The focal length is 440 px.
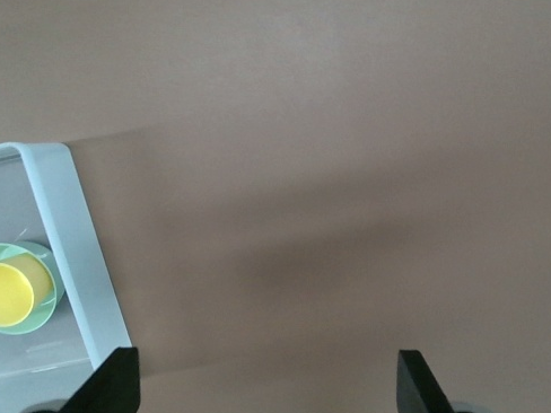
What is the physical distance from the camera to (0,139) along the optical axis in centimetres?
56.7

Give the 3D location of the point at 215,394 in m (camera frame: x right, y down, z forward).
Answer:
(-0.087, 0.272, 0.647)

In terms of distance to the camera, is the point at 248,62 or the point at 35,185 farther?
the point at 248,62

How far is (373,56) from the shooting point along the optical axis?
0.51 meters

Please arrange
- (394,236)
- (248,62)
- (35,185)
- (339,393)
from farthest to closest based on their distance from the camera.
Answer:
(339,393), (394,236), (248,62), (35,185)

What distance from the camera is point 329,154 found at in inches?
21.32

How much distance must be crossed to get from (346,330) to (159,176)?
324mm

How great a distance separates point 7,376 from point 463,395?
65.5cm

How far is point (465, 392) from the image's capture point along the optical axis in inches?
24.32

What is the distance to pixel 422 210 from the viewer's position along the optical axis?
551 mm

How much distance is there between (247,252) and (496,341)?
0.36 m

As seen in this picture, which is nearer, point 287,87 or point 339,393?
point 287,87

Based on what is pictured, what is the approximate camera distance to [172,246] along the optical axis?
0.59 m

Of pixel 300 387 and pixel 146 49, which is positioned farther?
pixel 300 387

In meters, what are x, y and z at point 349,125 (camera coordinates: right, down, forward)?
(0.091, -0.099, 0.530)

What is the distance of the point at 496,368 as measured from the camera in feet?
1.98

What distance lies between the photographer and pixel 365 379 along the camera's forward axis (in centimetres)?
62.4

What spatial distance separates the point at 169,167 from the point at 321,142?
0.635 feet

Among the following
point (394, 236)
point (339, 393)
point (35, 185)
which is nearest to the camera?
point (35, 185)

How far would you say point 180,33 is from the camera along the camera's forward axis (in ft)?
1.70

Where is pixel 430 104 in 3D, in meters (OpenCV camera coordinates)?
(0.188, -0.124, 0.515)

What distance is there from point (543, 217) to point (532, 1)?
10.35 inches

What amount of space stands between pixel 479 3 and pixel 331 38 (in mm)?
174
